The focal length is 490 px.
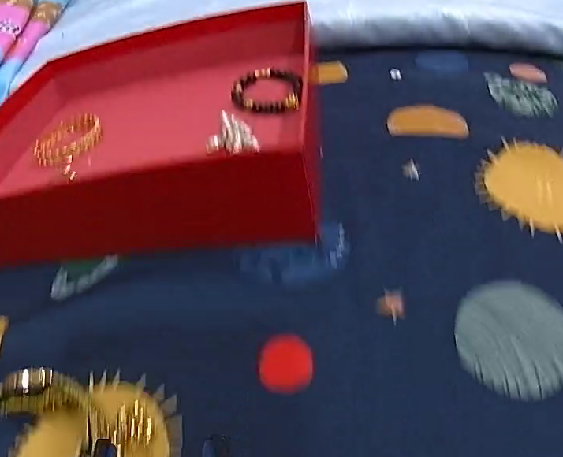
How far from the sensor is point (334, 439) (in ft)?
0.474

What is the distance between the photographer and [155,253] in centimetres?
22.7

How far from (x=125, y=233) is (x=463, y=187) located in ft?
0.542

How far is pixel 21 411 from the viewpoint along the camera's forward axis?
0.164m

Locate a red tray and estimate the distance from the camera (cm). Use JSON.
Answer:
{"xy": [124, 224], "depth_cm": 21.5}

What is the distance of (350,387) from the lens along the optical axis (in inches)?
6.25

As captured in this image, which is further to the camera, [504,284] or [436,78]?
[436,78]

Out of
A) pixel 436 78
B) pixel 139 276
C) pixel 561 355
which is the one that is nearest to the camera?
pixel 561 355

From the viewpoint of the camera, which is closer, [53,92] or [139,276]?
[139,276]

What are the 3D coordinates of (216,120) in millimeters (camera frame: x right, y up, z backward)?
(-41, 74, -326)

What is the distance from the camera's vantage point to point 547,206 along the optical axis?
8.45 inches

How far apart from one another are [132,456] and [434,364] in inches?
4.33

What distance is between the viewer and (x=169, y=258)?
222 millimetres

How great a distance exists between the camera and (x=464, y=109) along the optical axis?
29.7 cm

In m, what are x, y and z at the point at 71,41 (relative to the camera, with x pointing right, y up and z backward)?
(-0.217, 0.221, -0.486)

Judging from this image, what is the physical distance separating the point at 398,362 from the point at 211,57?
318mm

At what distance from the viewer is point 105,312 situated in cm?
20.2

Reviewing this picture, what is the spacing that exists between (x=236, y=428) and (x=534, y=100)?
0.293 metres

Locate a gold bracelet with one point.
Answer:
[69, 139]

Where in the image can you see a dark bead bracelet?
(268, 91)
